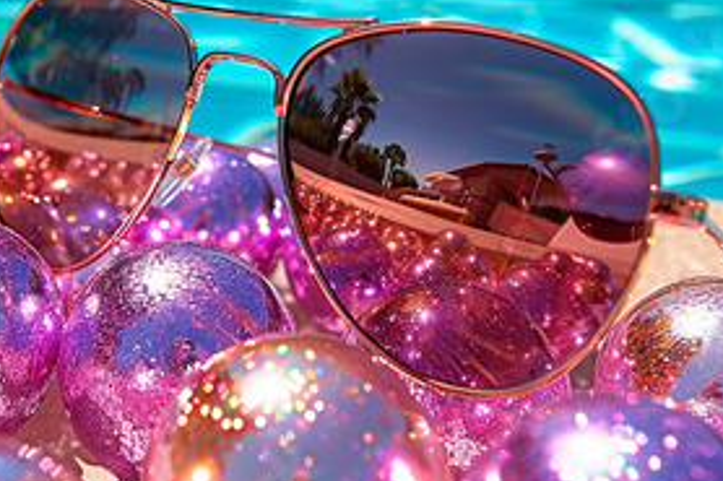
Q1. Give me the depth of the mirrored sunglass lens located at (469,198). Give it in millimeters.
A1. 260 mm.

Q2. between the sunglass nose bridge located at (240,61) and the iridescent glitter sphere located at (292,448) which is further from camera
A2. The sunglass nose bridge.

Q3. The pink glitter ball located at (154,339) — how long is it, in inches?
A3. 1.4 in.

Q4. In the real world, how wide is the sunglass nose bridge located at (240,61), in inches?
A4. 0.6 in.

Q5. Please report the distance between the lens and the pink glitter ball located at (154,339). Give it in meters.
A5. 0.239 m.

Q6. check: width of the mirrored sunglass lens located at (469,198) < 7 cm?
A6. Yes.

